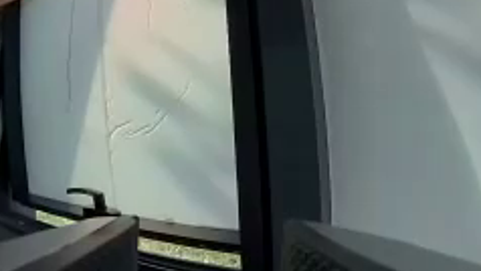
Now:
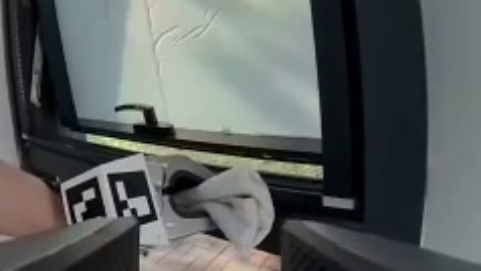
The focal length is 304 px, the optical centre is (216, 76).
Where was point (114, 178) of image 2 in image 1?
hidden
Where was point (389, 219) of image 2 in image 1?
out of view
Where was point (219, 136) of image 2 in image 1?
[162, 225]
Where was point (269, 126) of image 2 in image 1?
[207, 219]
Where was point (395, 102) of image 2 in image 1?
[297, 209]
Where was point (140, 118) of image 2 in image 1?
[90, 202]
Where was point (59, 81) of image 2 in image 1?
[16, 157]
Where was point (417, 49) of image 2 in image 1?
[314, 168]
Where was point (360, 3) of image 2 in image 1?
[271, 129]
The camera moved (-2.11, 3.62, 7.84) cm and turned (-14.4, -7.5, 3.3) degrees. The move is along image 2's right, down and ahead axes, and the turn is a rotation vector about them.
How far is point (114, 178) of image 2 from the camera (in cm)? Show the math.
Same point in image 1: hidden, so can't triangulate
Depth by eye ≈ 25.4 cm
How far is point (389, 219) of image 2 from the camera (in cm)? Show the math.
Same point in image 1: out of view, so can't triangulate
Depth by eye ≈ 25.8 cm
